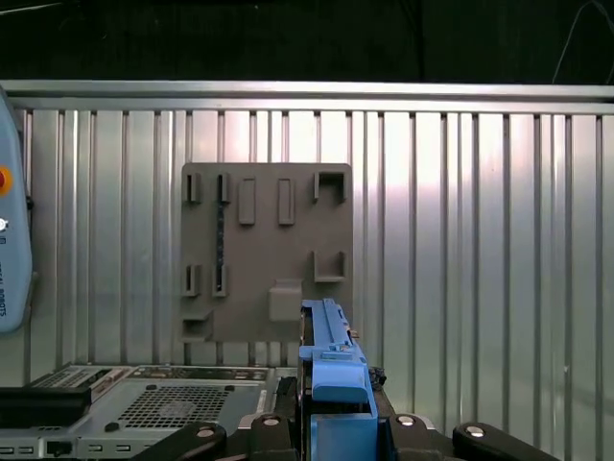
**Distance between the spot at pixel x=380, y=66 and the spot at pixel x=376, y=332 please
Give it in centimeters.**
106.8cm

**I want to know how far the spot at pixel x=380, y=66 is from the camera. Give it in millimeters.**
1271mm

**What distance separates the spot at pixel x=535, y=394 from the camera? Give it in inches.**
18.5in

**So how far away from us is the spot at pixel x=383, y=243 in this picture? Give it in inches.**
18.5in

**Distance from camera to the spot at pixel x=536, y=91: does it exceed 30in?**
no

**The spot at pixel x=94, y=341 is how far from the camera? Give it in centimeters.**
46.2cm

